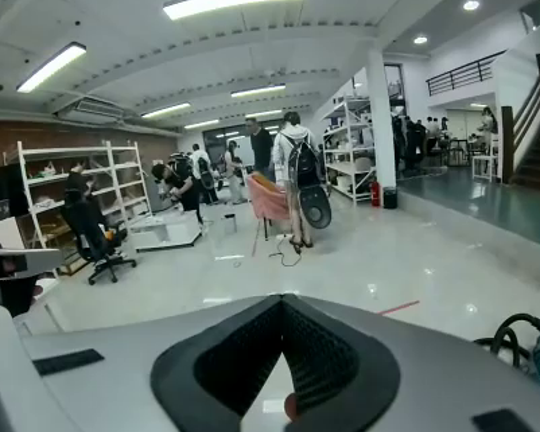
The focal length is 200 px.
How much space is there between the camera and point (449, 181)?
288.7 centimetres

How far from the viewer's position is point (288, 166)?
6.641ft

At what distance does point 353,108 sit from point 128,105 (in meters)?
5.100

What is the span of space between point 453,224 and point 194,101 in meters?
5.439

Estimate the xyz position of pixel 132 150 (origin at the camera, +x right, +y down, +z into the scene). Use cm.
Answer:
(-348.8, -158.7, 446.3)

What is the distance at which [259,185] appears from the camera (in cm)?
248.8

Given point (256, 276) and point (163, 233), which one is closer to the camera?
point (256, 276)

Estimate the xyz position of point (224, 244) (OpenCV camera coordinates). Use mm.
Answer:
(-636, 397, 2807)

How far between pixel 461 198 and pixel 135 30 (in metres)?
4.644

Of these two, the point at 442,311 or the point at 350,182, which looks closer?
the point at 442,311

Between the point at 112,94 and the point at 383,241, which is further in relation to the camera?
the point at 112,94

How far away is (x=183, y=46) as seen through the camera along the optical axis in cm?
220.5

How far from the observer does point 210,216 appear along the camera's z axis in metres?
4.341

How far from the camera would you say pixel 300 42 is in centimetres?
262.6

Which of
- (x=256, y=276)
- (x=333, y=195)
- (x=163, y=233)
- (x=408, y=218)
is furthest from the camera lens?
(x=333, y=195)

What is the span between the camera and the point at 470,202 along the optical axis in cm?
184.9

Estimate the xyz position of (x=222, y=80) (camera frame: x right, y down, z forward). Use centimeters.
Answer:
(-108.2, -295.6, 385.1)

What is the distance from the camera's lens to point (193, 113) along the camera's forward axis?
4419 millimetres

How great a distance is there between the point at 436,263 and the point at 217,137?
5010 millimetres

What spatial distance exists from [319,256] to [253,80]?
13.435 feet

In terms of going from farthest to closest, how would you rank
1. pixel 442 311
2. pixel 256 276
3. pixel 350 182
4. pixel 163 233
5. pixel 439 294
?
1. pixel 350 182
2. pixel 163 233
3. pixel 256 276
4. pixel 439 294
5. pixel 442 311

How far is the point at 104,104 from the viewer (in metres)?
3.111

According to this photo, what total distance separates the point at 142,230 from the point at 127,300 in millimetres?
1336
